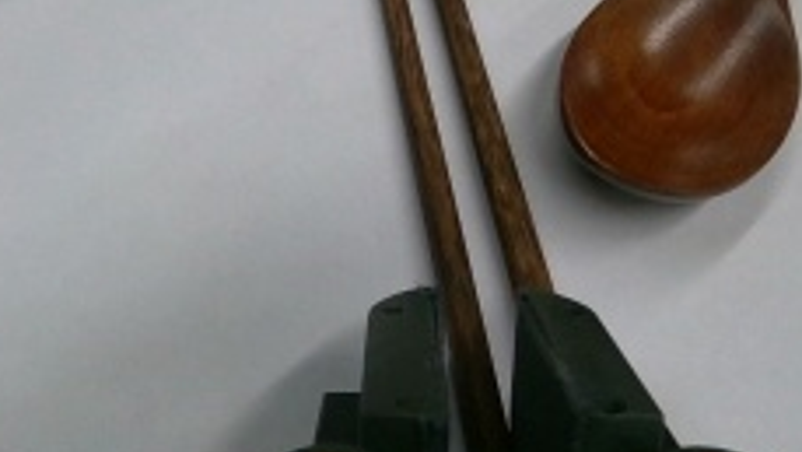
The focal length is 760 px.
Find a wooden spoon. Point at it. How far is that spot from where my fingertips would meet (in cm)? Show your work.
Where the fingertips would meet: at (474, 355), depth ~ 11.4 cm
Wooden spoon: at (684, 78), depth ~ 12.7 cm
Forward = object depth - fingertip depth = 12.7 - 11.4 = 1.3 cm
Right of the fingertips ~ 3.6 cm
Down from the fingertips ~ -4.5 cm
Total distance = sqrt(forward**2 + right**2 + down**2) = sqrt(1.3**2 + 3.6**2 + (-4.5)**2) = 5.9 cm
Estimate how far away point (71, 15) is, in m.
0.144
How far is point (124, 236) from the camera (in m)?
0.123
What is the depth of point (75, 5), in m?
0.146
